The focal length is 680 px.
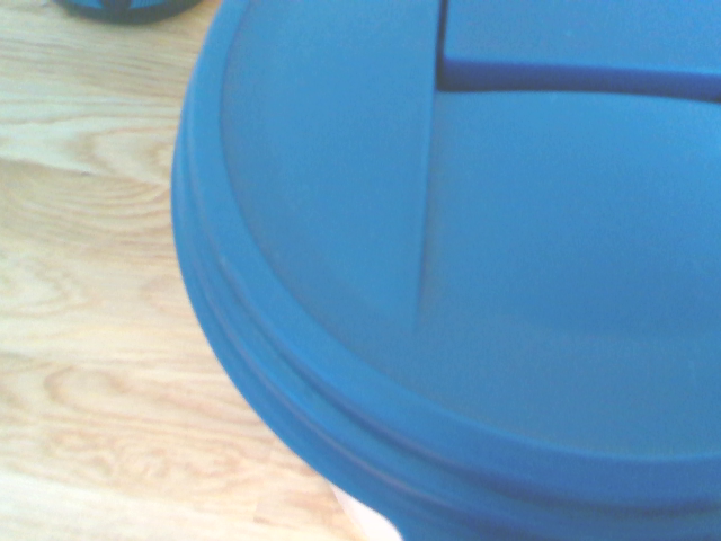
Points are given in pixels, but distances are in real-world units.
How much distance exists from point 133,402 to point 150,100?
0.17 m

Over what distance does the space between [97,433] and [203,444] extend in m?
0.05

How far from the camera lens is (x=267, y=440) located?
0.30 m

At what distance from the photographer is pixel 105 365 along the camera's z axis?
1.044 ft

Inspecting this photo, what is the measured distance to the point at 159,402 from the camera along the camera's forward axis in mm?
311

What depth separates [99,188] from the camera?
357mm

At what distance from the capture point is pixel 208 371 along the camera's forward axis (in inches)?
12.47

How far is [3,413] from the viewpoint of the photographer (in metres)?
0.31

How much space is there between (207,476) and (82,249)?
131mm

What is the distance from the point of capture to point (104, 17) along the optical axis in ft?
1.33

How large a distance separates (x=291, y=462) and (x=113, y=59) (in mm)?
250

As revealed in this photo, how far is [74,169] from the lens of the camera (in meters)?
0.36

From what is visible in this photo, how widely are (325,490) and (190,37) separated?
26.6 centimetres

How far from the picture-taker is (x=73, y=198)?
1.164 ft

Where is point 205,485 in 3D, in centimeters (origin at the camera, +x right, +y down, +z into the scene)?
(-6.7, 9.5, 29.6)

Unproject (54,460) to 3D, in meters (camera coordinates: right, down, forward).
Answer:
(-0.134, 0.085, 0.300)

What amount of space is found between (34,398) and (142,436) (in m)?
0.05

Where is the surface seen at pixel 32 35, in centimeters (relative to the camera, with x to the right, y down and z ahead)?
(-19.1, -13.3, 40.0)
